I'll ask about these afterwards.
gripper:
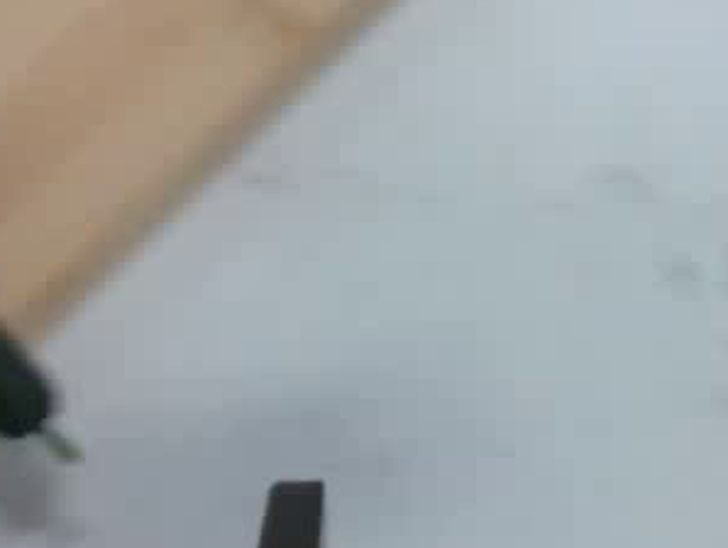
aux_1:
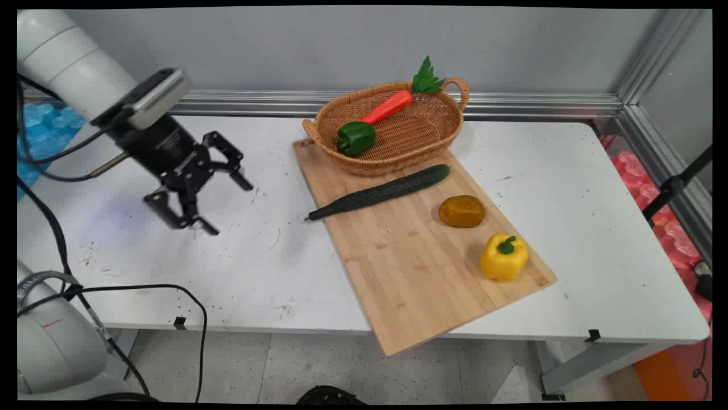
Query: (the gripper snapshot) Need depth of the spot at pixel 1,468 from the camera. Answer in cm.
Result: 38.9 cm
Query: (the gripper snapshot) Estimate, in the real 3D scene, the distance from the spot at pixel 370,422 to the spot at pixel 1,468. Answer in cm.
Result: 9.7 cm
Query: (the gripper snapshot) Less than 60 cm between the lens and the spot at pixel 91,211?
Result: yes
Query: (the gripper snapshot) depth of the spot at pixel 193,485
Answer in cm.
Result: 38.5 cm
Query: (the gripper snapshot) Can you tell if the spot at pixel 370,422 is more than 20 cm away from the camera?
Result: yes
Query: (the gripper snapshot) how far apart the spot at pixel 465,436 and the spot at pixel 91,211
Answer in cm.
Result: 11.3 cm
